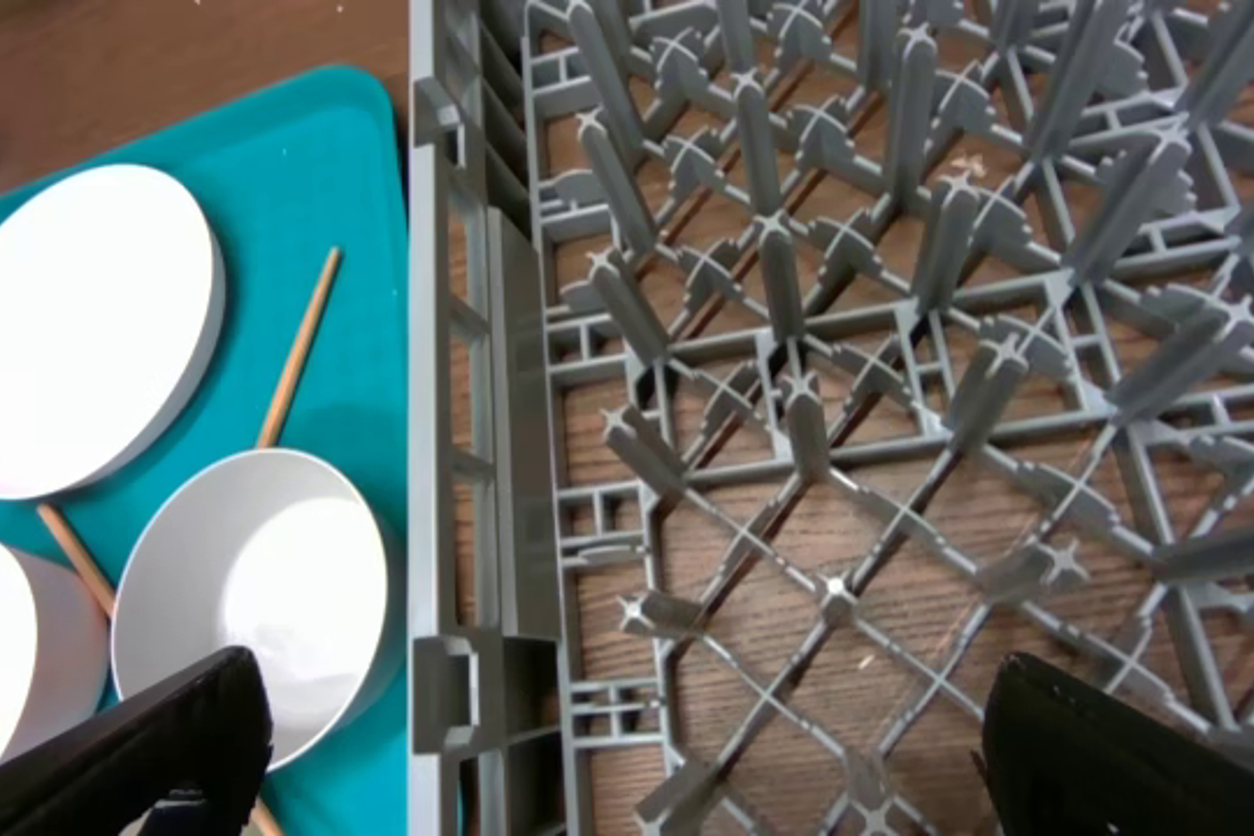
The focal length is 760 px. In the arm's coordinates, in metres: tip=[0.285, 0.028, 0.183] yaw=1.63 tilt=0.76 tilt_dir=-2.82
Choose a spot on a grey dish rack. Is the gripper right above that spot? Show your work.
Grey dish rack: at (816, 349)
Going straight down, the gripper lands at: (754, 662)
Error right in the image: about 0.030 m
Error up in the image: about 0.114 m
Image right, in the arm's axes = (cos(yaw), sin(yaw)) = (cos(1.63), sin(1.63)) = (-0.059, 0.998)
Image up, in the arm's axes = (-sin(yaw), cos(yaw)) = (-0.998, -0.059)
Move = error right * image right + error up * image up = 0.030 * (-0.059, 0.998) + 0.114 * (-0.998, -0.059) = (-0.116, 0.023) m
Target = tip + move = (0.285, 0.028) + (-0.116, 0.023) = (0.169, 0.051) m
Length of the move = sqrt((-0.116)^2 + 0.023^2) = 0.118 m
Lined up (within 0.02 m)? 0.118 >= 0.02, so no
